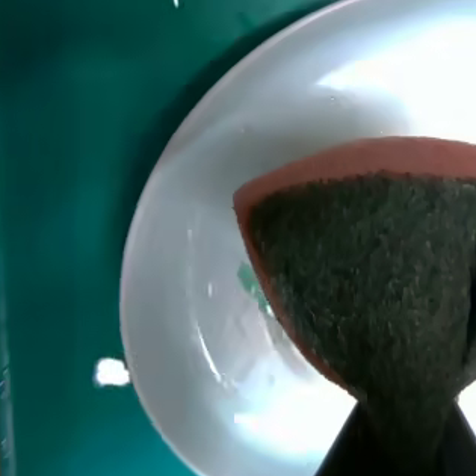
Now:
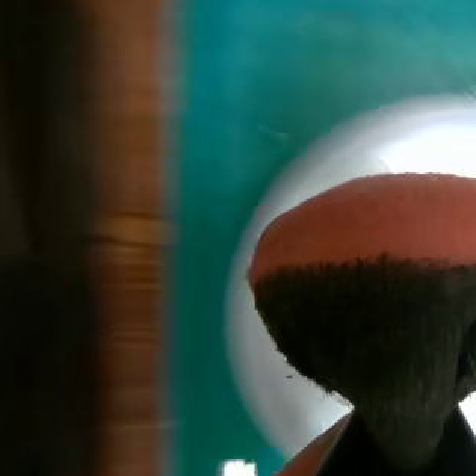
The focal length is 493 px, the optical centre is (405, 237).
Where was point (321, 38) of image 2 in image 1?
out of view
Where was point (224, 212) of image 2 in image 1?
[66, 132]
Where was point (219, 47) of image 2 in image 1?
out of view
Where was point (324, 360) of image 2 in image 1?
on the gripper
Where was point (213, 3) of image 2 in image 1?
out of view
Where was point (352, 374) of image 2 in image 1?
on the gripper
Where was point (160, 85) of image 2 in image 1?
out of view
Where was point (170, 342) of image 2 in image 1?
out of view
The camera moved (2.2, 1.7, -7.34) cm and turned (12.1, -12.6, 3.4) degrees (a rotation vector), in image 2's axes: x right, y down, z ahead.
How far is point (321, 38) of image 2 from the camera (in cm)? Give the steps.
Same point in image 1: out of view, so can't triangulate
Depth ≈ 21.1 cm
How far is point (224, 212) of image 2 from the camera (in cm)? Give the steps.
Same point in image 1: (66, 132)
Lens distortion: small
Corrected for the turn = (66, 132) rotated by (-12.1, 12.6, -3.4) degrees = (209, 258)
Shift in y = 258 - 212 = 46 px
Pixels from centre = 258 - 237 = 21 px
Depth = (focal length × move down - pixels from centre × move ahead) / shift = (493 × 1.7 - 21 × (-7.34)) / 46 = (838.1 - (-154.14)) / 46 = 992.24 / 46 = 21.6 cm
